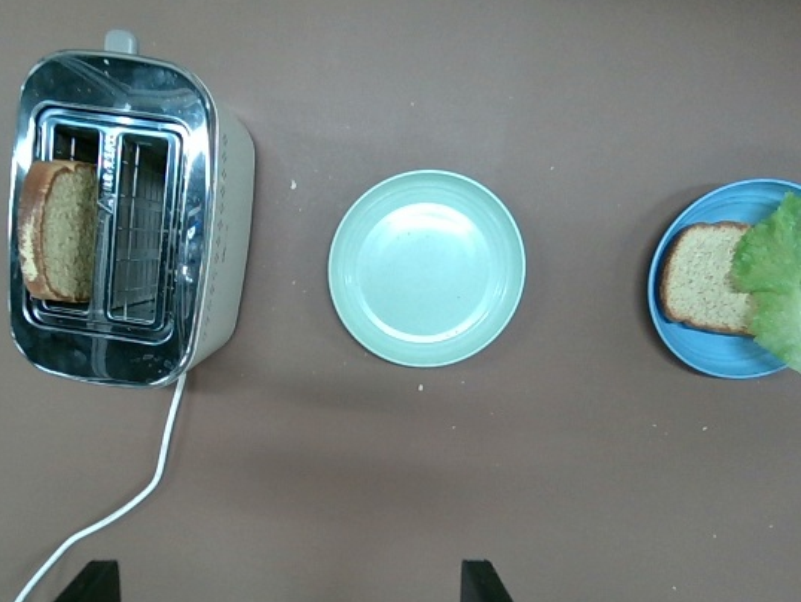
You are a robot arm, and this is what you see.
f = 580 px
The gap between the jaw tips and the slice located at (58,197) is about 0.351 metres.
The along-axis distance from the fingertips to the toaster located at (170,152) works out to 0.274 metres.
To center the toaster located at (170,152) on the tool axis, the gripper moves 0.107 metres to the left and 0.186 metres up.
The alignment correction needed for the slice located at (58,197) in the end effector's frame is 0.183 metres to the left and 0.151 metres up.
